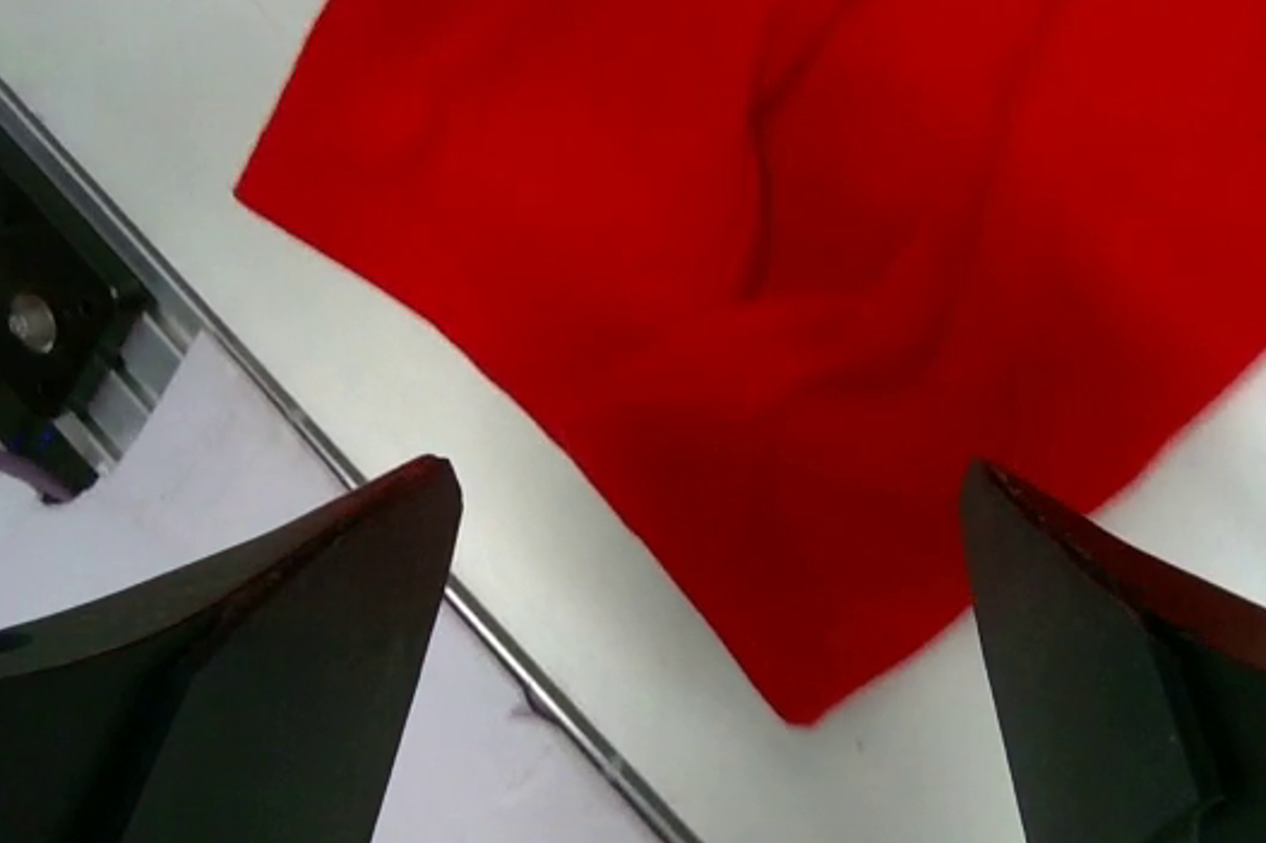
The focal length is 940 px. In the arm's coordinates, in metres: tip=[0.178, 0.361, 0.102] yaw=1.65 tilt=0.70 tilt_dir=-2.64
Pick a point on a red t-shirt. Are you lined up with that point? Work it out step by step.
Red t-shirt: at (892, 147)
Spot straight below the gripper: (838, 362)
Gap right in the picture ≈ 0.011 m
Gap up in the picture ≈ 0.050 m
Picture right, in the arm's axes = (cos(yaw), sin(yaw)) = (cos(1.65), sin(1.65)) = (-0.079, 0.997)
Picture up, in the arm's axes = (-sin(yaw), cos(yaw)) = (-0.997, -0.079)
Move = gap right × picture right + gap up × picture up = 0.011 × (-0.079, 0.997) + 0.050 × (-0.997, -0.079) = (-0.051, 0.007) m
Goal = tip + move = (0.178, 0.361) + (-0.051, 0.007) = (0.127, 0.368) m
Distance to move = √((-0.051)² + 0.007²) = 0.051 m
Lined up (within 0.02 m)? 0.051 ≥ 0.02, so no
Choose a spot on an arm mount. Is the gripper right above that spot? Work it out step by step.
Arm mount: at (39, 327)
Spot straight below the gripper: (838, 362)
Gap right in the picture ≈ -0.272 m
Gap up in the picture ≈ -0.012 m (measured parallel to the ground, though from here the point appears above the landing spot)
Picture right, in the arm's axes = (cos(yaw), sin(yaw)) = (cos(1.65), sin(1.65)) = (-0.079, 0.997)
Picture up, in the arm's axes = (-sin(yaw), cos(yaw)) = (-0.997, -0.079)
Move = gap right × picture right + gap up × picture up = -0.272 × (-0.079, 0.997) + (-0.012) × (-0.997, -0.079) = (0.033, -0.270) m
Goal = tip + move = (0.178, 0.361) + (0.033, -0.270) = (0.211, 0.091) m
Distance to move = √(0.033² + (-0.270)²) = 0.272 m
Lined up (within 0.02 m)? 0.272 ≥ 0.02, so no
